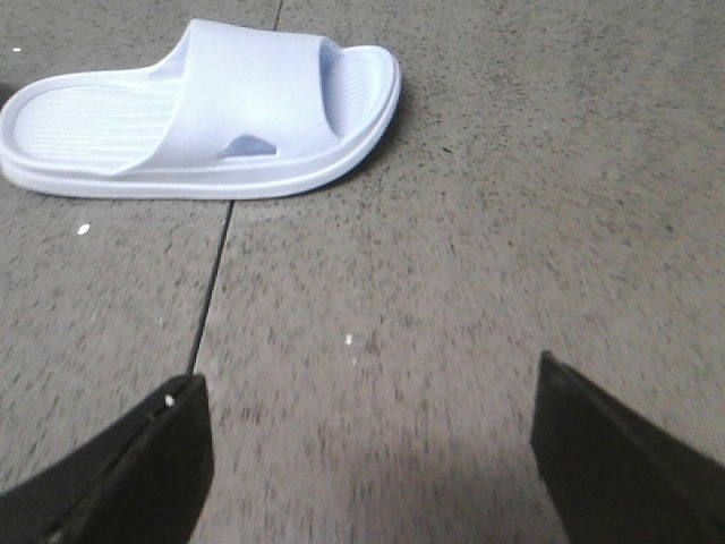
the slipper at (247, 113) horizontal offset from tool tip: left 6 cm
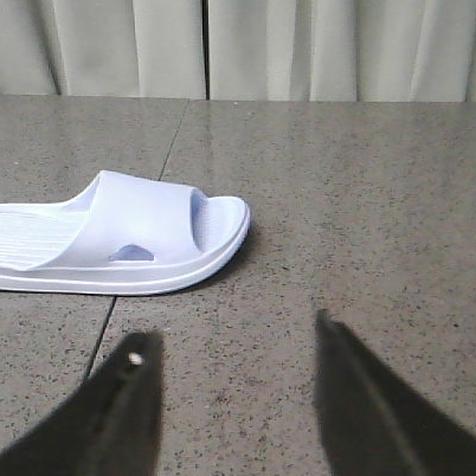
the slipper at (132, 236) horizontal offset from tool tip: left 7 cm
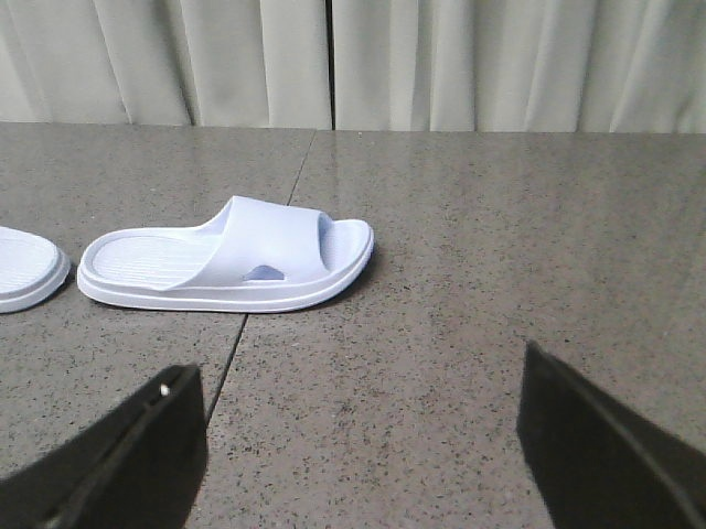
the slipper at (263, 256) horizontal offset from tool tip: left 7 cm
